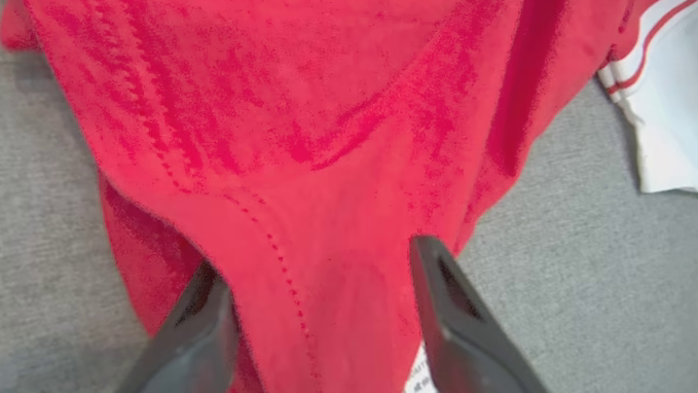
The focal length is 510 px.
- is the point at (302,274) nearer to camera compared to the point at (399,73)
- yep
- Estimate the real-world distance between the point at (399,73) and the point at (108,293). Report lengths in centimeters.
- approx 9.4 cm
- Please give distance of the point at (528,317) from the point at (626,301). Report lengths in centimeters.
- I get 5.6 cm.
- distance camera the point at (368,152)
Report lengths in centimeters.
- It's 13.7 cm away.
